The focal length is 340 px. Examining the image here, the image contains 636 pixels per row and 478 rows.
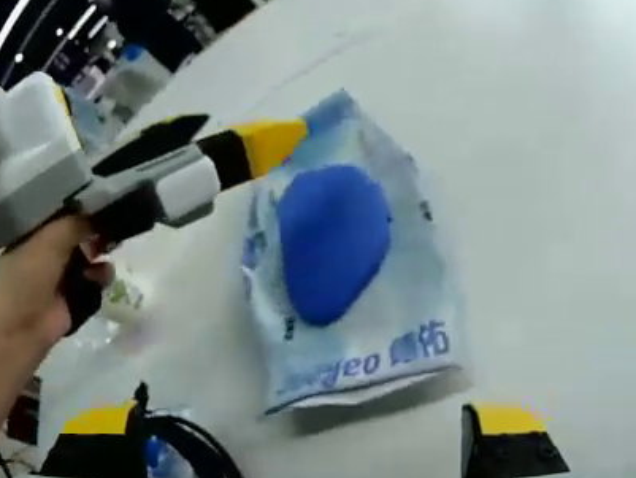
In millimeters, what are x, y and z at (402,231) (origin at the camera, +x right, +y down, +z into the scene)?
(44, -4, 173)

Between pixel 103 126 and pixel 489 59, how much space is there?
8.711 ft

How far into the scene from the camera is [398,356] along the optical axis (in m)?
0.134

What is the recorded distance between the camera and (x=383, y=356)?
14.0cm

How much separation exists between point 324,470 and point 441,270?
11.4 centimetres

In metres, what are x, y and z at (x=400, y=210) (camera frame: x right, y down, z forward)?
(0.045, -0.016, 0.178)

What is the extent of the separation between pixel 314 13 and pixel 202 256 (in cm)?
45.4

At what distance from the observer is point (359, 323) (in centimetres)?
16.8

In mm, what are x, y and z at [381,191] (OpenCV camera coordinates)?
(37, -28, 192)

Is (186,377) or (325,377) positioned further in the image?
(186,377)

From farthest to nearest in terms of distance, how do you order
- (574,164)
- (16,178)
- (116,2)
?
(116,2), (574,164), (16,178)

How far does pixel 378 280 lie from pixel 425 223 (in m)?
0.038

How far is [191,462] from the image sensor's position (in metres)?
0.147

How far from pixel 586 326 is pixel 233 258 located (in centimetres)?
23.8

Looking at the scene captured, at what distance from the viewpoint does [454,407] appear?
0.412ft

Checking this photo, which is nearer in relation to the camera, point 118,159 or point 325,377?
point 325,377

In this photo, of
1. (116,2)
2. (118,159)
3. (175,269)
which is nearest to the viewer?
(118,159)

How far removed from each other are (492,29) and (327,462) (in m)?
0.352

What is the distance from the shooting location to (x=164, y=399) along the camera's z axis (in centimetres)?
22.5

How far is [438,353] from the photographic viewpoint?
125mm

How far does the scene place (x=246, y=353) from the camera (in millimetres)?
204

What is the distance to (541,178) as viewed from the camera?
0.153m

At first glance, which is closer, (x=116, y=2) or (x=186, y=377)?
(x=186, y=377)
